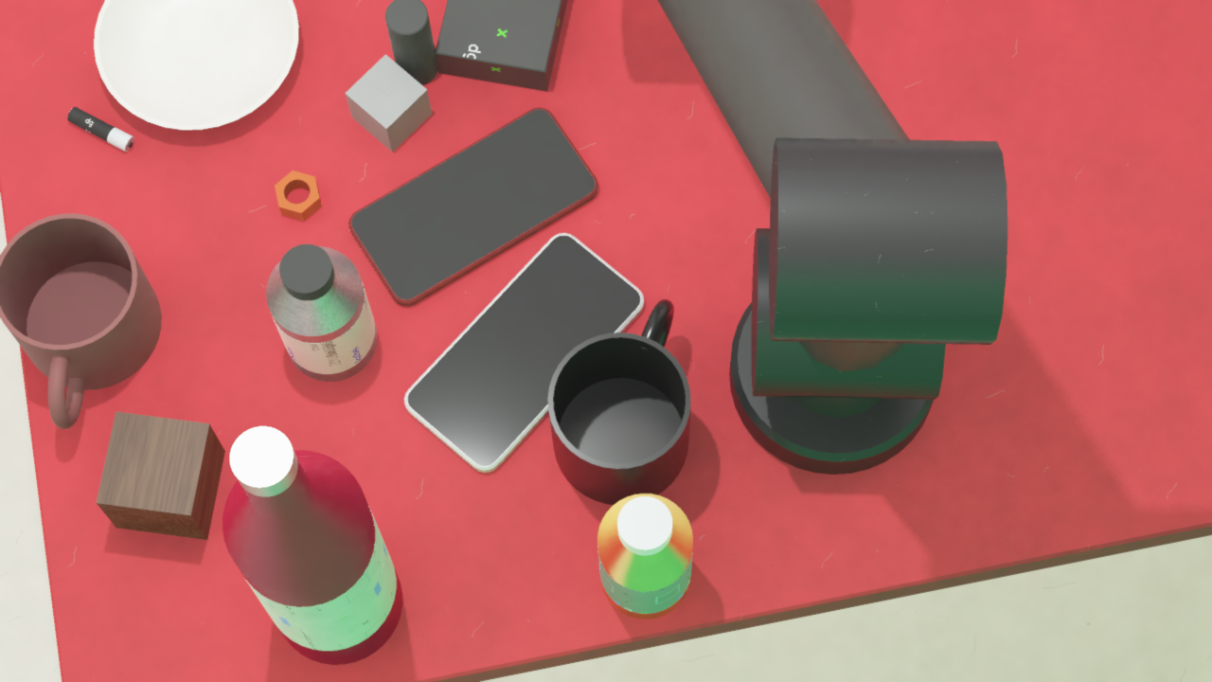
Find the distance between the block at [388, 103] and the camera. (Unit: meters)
1.50 meters.
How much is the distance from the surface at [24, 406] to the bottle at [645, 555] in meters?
1.27 meters.
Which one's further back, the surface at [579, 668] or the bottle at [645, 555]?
The surface at [579, 668].
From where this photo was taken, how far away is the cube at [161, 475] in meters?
1.40 meters.
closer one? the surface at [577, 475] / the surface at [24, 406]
The surface at [577, 475].
